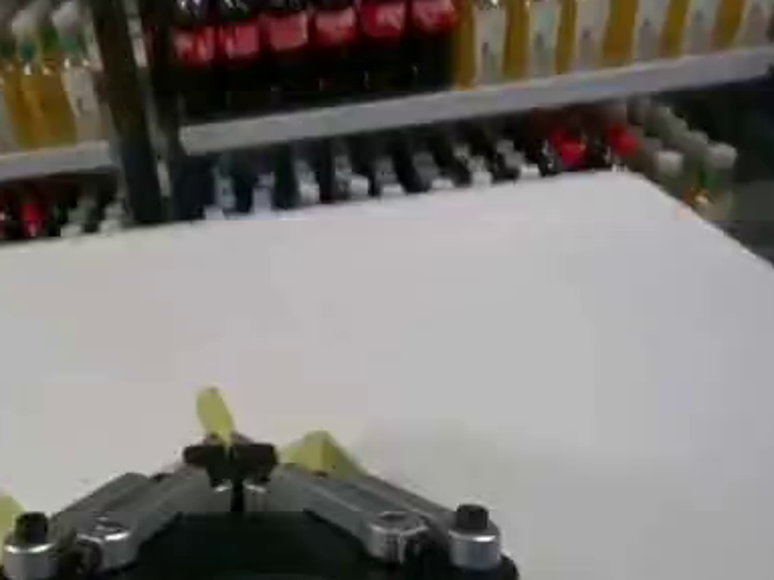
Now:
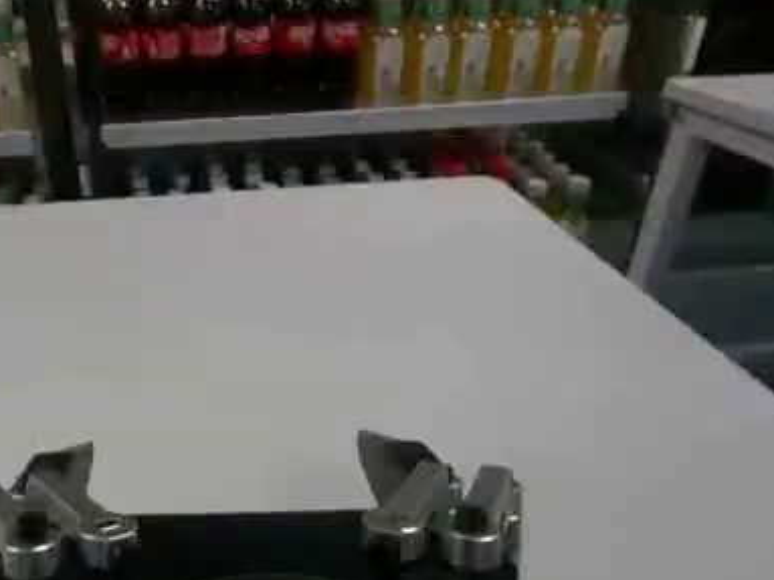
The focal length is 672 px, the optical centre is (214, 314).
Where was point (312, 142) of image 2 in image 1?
[406, 130]
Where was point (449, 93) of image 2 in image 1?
[562, 65]
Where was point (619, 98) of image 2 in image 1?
[773, 52]
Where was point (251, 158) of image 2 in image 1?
[339, 150]
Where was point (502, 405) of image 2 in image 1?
[676, 488]
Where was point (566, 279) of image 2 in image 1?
[741, 305]
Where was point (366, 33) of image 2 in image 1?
[463, 7]
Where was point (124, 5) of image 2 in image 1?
[197, 1]
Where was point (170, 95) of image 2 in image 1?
[250, 93]
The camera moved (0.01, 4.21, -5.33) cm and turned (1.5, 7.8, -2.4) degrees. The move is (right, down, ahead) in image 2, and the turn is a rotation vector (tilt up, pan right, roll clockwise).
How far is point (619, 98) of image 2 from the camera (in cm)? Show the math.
Match in image 1: (773, 52)
Lens distortion: too large to triangulate
Depth: about 112.0 cm
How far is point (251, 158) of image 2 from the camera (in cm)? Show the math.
Match in image 1: (339, 150)
Lens distortion: small
Without the rotation = (339, 150) rotated by (-1.5, -7.8, 2.4) degrees = (252, 174)
Shift in y = 174 - 158 = 16 px
Pixels from centre = 174 - 314 = -140 px
Depth = (focal length * move down - pixels from centre * move ahead) / shift = (672 * 4.21 - (-140) * (-5.33)) / 16 = (2829.12 - 746.2) / 16 = 2082.92 / 16 = 130.2 cm
